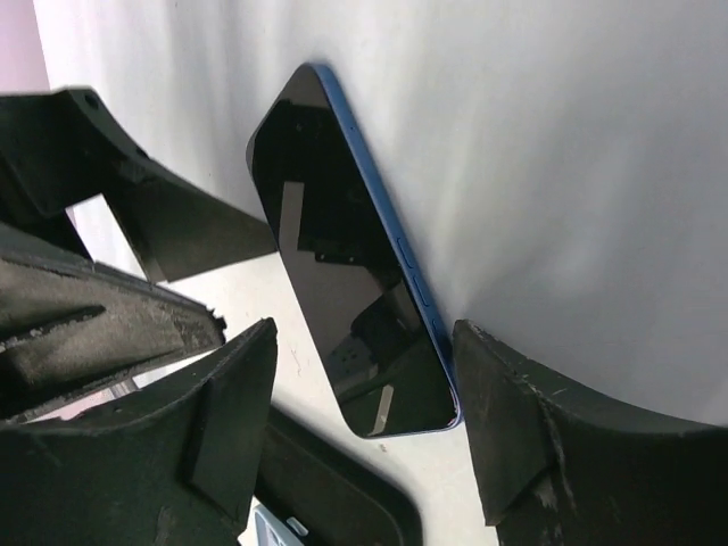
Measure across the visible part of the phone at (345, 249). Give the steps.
True size ≈ 15.0 cm
Edges: (283, 89), (417, 431)
Size in pixels = √((417 − 283)² + (431 − 89)²) = 367 px
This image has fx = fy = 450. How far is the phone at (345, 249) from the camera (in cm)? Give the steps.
Distance from the camera = focal length × true size / size in pixels = 450 × 15.0 / 367 = 18.4 cm
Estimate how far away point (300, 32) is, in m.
0.178
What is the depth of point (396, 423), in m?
0.181
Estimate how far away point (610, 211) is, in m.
0.110
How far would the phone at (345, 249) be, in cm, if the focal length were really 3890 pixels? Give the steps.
Distance from the camera = focal length × true size / size in pixels = 3890 × 15.0 / 367 = 159.0 cm
